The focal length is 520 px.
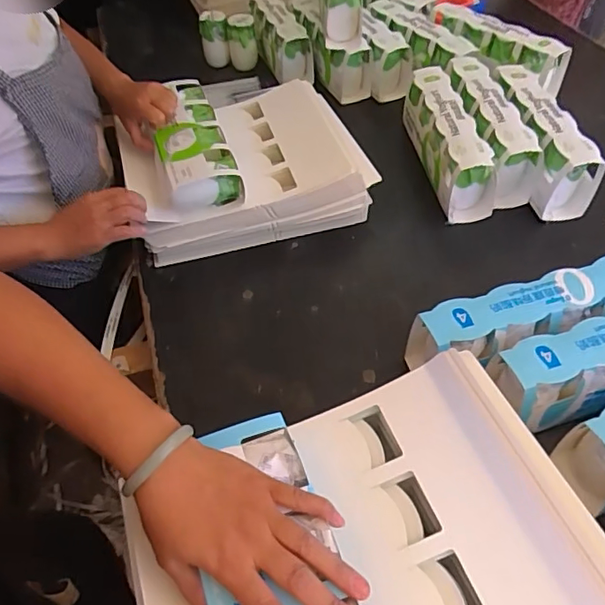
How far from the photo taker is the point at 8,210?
2.121ft

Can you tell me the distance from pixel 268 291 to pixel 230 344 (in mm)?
100

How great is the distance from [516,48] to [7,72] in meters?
0.787

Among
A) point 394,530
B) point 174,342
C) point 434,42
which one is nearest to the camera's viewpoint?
point 394,530

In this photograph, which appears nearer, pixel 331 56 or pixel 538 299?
pixel 538 299

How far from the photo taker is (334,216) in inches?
29.46

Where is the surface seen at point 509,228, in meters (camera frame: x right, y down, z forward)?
(0.296, -0.106, 0.765)

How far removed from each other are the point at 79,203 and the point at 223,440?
0.353 meters

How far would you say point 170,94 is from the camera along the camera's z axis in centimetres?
74.4

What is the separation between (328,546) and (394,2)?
1.009 metres

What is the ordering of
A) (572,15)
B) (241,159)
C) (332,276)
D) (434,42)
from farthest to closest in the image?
(572,15) > (434,42) > (241,159) > (332,276)

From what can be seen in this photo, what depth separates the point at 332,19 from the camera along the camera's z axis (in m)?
0.918

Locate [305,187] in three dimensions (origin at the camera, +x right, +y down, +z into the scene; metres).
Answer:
(0.003, -0.158, 0.719)

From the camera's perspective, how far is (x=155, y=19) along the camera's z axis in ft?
4.287

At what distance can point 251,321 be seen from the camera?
2.210 feet

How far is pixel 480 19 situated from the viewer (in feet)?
3.115

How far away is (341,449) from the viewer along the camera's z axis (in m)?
0.453

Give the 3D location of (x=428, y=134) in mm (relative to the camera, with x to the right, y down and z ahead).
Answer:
(191, -256, 807)

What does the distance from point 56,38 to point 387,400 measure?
24.48 inches

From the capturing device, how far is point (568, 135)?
0.738 metres

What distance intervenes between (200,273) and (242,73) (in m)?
0.526

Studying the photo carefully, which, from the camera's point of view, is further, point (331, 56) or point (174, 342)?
point (331, 56)
